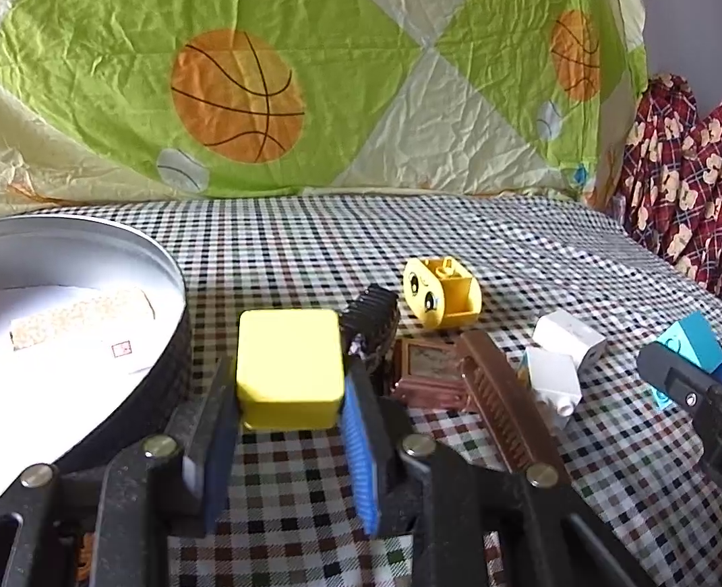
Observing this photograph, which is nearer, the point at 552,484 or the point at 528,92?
the point at 552,484

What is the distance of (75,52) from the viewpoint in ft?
0.990

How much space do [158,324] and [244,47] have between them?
340mm

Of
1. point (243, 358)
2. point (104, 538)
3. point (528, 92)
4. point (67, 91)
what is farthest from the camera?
point (528, 92)

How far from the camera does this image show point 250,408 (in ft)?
0.345

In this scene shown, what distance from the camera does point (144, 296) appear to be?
194 mm

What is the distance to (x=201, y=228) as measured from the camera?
39.9 centimetres

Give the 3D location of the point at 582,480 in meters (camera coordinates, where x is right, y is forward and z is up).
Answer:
(0.122, 0.182, -0.100)

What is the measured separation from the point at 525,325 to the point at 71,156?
506 mm

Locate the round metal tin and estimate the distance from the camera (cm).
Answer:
(138, 240), 22.1 cm

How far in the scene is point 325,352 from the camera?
0.114 metres

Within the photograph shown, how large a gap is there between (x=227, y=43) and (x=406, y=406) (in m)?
0.398

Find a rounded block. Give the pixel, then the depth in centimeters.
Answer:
(290, 366), 11.0 centimeters

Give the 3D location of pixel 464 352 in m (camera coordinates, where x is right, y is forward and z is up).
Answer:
(0.056, 0.215, -0.032)

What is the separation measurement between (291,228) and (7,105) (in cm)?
37.5

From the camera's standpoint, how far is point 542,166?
61.9cm

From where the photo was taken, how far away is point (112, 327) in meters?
0.176

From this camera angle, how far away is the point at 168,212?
42.2 cm

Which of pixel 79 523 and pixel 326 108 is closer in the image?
pixel 79 523
